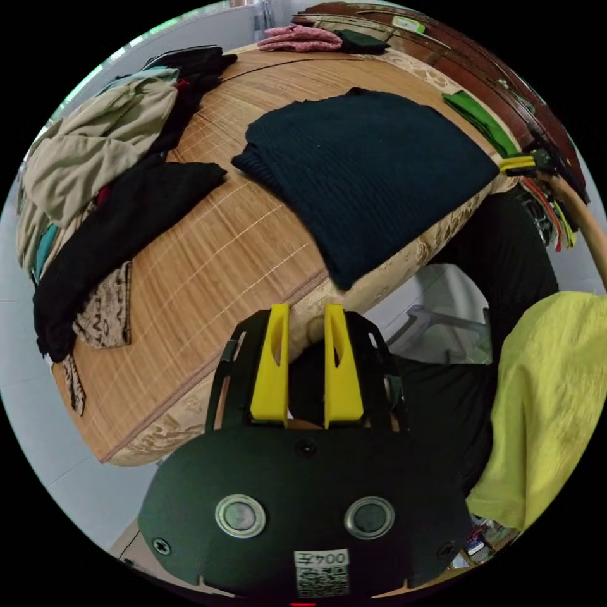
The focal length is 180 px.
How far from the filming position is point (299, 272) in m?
0.246

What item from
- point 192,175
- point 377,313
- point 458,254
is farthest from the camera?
point 377,313

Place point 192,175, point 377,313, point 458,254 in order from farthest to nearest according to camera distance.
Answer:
point 377,313 → point 458,254 → point 192,175

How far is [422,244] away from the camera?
0.267 m

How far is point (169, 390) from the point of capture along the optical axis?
9.51 inches

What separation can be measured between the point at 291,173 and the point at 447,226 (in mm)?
320

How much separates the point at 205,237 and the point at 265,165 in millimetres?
150

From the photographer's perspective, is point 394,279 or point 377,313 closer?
point 394,279

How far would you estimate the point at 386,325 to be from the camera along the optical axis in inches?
35.20

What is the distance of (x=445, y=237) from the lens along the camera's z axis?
0.972 feet

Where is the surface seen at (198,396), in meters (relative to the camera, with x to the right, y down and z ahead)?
(-0.178, 0.146, 0.248)

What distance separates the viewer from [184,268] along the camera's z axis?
0.811 feet

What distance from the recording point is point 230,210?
251mm

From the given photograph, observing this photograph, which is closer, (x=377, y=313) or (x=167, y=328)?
(x=167, y=328)

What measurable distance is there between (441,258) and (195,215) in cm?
81.9

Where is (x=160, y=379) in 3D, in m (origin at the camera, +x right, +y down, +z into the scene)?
(-0.259, 0.125, 0.242)

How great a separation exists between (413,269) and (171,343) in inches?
17.53

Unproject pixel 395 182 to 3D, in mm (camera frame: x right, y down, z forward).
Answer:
(146, -203, 223)

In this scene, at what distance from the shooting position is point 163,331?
0.800 feet

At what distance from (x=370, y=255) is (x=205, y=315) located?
255 mm

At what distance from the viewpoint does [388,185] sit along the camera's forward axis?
0.223 m

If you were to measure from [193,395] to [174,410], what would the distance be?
2.75 inches

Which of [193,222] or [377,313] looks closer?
[193,222]
